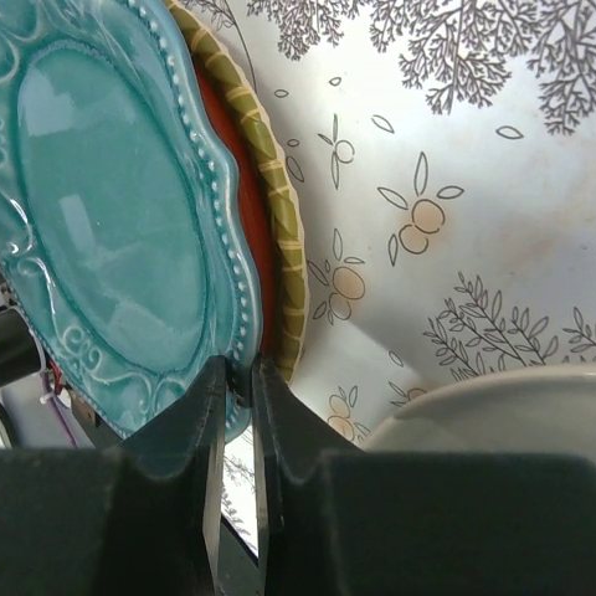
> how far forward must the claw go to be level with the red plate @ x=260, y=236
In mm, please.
17
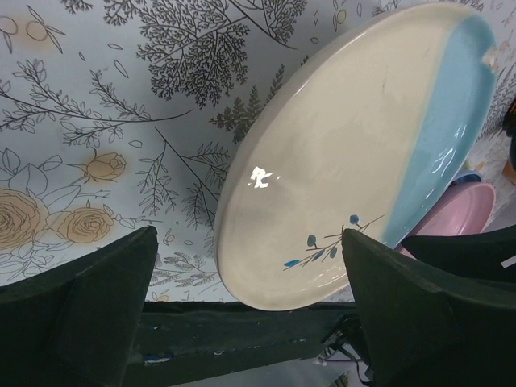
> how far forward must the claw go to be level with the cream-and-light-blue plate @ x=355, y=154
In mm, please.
46
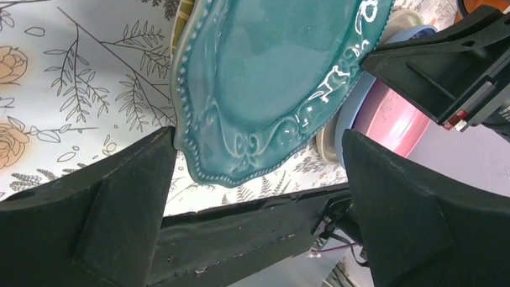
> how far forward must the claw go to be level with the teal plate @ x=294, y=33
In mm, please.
82
